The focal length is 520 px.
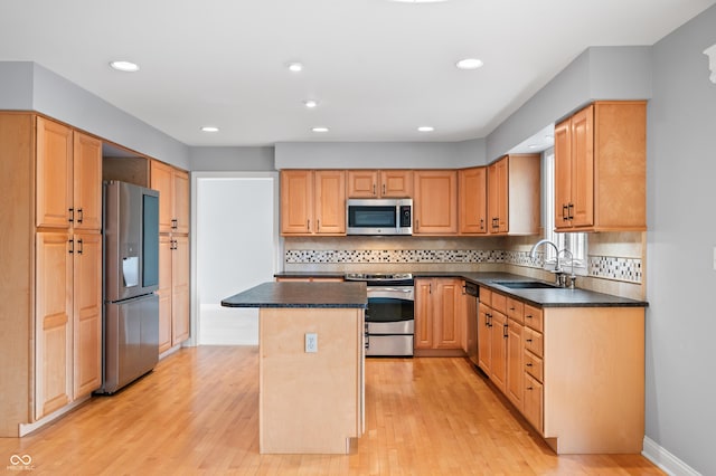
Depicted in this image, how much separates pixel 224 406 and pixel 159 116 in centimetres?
260

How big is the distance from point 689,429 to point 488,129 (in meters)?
3.33

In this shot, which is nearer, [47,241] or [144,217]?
[47,241]

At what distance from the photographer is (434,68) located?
11.1ft

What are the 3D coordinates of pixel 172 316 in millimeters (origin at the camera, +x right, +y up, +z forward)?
(-2007, -855, 5641)

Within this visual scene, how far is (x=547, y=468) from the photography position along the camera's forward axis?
2850 millimetres

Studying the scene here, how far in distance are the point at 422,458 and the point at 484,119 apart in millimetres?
3071

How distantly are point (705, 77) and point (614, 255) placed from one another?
127 centimetres

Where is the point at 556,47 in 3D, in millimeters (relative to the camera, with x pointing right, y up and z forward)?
(1147, 1102, 3006)

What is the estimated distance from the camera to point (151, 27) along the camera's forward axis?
2.72 m

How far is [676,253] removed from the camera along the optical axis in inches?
110

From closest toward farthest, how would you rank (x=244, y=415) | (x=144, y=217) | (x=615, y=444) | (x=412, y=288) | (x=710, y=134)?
(x=710, y=134) → (x=615, y=444) → (x=244, y=415) → (x=144, y=217) → (x=412, y=288)

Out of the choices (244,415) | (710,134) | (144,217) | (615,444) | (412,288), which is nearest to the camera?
(710,134)

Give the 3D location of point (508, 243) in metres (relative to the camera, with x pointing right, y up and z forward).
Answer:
(1.75, -0.06, 6.04)

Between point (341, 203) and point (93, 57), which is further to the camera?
point (341, 203)

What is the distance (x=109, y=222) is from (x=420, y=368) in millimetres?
3129

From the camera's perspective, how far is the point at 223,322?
26.8 ft

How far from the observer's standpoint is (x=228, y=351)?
5.91 m

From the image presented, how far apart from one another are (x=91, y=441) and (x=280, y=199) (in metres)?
3.42

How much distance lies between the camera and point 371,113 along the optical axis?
4574mm

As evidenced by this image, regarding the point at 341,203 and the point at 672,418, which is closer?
the point at 672,418

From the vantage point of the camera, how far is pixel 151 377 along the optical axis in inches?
189

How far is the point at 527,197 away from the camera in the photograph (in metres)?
5.08
